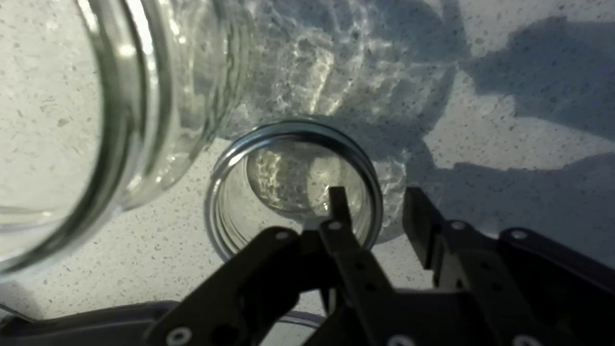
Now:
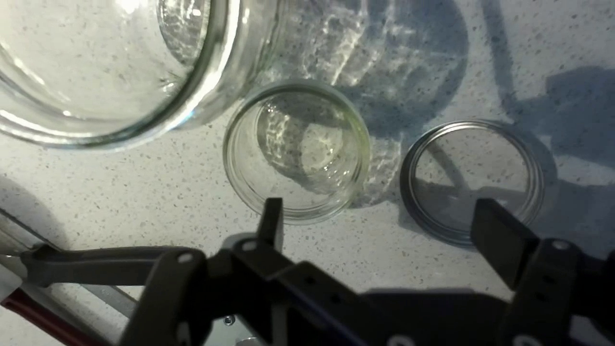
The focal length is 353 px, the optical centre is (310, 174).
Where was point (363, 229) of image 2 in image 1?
hidden
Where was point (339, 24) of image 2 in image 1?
[309, 45]
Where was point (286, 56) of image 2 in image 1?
[256, 88]
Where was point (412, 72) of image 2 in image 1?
[394, 87]
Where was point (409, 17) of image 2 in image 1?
[383, 28]
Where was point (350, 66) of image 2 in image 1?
[327, 88]
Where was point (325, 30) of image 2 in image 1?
[295, 53]
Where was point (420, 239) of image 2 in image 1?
hidden
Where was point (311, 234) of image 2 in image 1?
hidden
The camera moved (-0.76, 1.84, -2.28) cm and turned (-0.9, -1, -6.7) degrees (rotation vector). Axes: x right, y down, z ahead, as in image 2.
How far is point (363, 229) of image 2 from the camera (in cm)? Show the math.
Match in image 1: hidden, so can't triangulate
Depth ~ 28.7 cm
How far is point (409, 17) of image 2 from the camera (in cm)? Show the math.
Match in image 1: (383, 28)
Lens distortion: small
Without the rotation = (383, 28) rotated by (0.9, 1, 6.7) degrees = (407, 31)
Disparity in y = 31 - 17 = 14 px
Pixels from centre = 31 - 174 = -143 px
Depth = (focal length * move down - pixels from centre * move ahead) / disparity = (353 * 1.84 - (-143) * (-2.28)) / 14 = (649.52 - 326.04) / 14 = 323.48 / 14 = 23.1 cm
